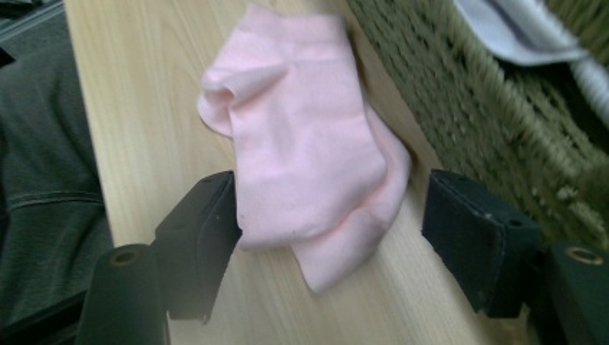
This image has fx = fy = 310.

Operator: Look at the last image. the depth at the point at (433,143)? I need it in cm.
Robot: 17.4 cm.
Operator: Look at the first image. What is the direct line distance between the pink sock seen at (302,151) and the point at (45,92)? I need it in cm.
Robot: 28.9 cm.
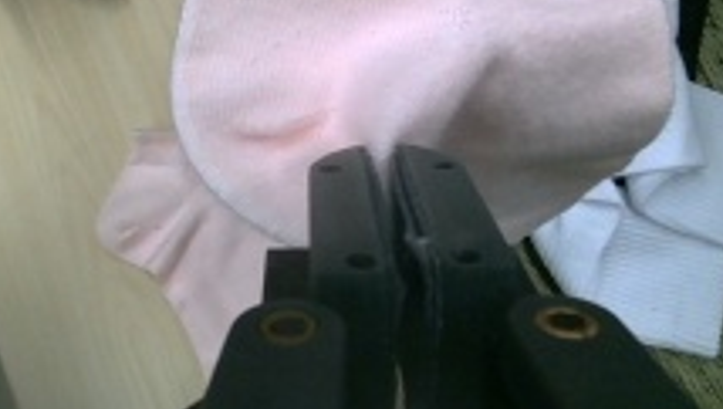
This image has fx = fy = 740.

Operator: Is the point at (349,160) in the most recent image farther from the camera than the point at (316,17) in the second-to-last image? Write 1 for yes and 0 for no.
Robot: 0
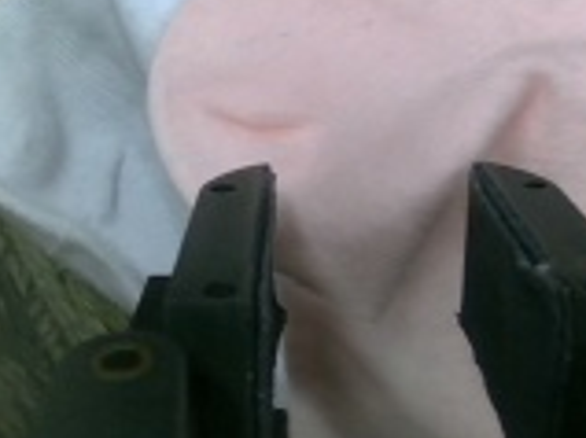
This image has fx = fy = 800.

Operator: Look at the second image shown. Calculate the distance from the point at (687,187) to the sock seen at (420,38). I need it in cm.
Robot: 26.5 cm.
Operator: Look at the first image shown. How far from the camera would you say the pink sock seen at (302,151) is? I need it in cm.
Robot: 18.7 cm.
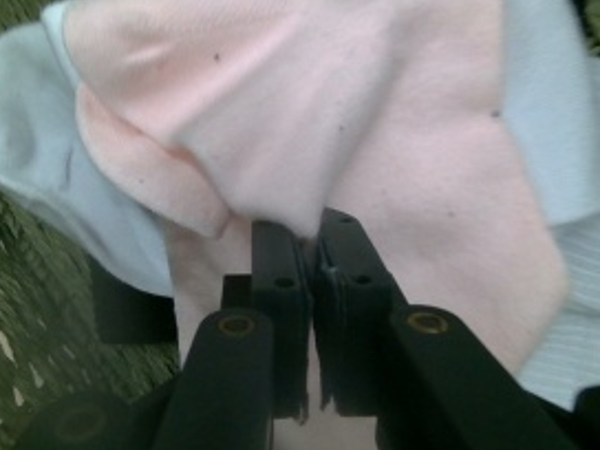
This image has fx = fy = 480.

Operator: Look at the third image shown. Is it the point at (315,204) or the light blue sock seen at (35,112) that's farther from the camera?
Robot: The light blue sock seen at (35,112).
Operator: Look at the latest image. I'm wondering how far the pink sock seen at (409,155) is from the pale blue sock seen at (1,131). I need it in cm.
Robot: 10.8 cm.
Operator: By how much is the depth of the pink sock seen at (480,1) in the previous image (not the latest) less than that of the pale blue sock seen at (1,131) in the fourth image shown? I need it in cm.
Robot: 2.5 cm.
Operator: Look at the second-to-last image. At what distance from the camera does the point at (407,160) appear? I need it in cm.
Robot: 10.1 cm.
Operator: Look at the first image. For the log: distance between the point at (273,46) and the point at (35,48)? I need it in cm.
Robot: 140.9 cm.
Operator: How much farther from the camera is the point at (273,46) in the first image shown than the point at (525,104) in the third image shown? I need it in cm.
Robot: 10.6 cm.
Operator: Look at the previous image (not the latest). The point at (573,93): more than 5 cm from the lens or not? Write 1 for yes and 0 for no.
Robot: 1
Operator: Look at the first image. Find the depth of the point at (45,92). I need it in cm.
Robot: 30.6 cm.
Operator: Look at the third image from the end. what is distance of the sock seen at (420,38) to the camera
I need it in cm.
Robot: 11.5 cm.
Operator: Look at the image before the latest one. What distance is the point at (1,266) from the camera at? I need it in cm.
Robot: 16.5 cm.
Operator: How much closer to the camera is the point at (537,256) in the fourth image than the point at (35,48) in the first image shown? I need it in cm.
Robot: 104.9 cm.
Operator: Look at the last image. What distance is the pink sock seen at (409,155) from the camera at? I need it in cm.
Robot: 10.4 cm.
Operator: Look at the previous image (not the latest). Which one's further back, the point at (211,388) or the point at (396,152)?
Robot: The point at (396,152).
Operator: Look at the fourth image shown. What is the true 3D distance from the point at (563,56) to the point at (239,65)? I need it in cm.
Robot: 8.2 cm.
